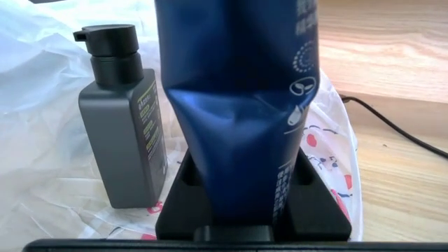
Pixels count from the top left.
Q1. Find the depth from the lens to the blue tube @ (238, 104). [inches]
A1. 2.1 in.

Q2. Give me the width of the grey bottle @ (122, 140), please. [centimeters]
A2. 5.2 cm.

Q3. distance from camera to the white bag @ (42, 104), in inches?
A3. 7.7 in.

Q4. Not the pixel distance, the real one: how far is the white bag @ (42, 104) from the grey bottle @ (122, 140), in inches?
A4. 4.2 in.

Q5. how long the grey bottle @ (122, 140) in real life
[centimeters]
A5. 13.2 cm.

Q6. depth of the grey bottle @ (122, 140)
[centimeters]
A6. 14.7 cm.

